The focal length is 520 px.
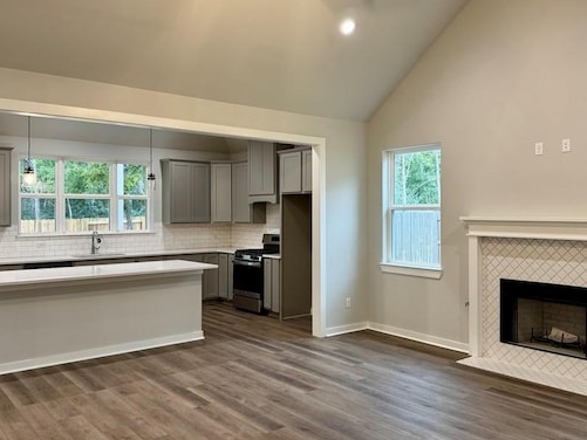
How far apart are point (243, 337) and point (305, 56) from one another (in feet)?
10.8

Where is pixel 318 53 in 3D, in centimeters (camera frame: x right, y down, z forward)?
(25, -172, 531)

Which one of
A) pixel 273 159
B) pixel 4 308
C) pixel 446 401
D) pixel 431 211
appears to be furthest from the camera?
pixel 273 159

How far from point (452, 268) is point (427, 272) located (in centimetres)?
34

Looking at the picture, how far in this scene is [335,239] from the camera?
6.36m

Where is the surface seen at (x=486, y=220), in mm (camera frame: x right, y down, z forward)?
(1920, 5, 5155)

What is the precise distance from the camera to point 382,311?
6525 millimetres

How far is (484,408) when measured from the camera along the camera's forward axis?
13.0ft

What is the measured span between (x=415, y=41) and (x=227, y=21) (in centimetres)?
222

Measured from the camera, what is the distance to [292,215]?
7286mm

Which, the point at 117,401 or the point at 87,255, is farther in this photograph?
the point at 87,255

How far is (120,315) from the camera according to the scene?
18.3ft

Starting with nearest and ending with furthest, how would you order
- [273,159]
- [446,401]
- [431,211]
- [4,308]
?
[446,401], [4,308], [431,211], [273,159]

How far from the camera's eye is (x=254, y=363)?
17.0ft

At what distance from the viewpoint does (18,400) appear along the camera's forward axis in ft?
13.7

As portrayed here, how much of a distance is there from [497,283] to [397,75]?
2.60 metres

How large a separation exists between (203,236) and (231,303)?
135 centimetres

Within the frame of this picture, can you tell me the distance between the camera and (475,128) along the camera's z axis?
542 centimetres

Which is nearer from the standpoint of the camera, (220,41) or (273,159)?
(220,41)

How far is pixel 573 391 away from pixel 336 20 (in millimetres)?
3909

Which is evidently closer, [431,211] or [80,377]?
[80,377]

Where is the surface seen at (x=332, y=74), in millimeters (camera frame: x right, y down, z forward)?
(424, -1600, 5662)

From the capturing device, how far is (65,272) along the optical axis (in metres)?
5.43
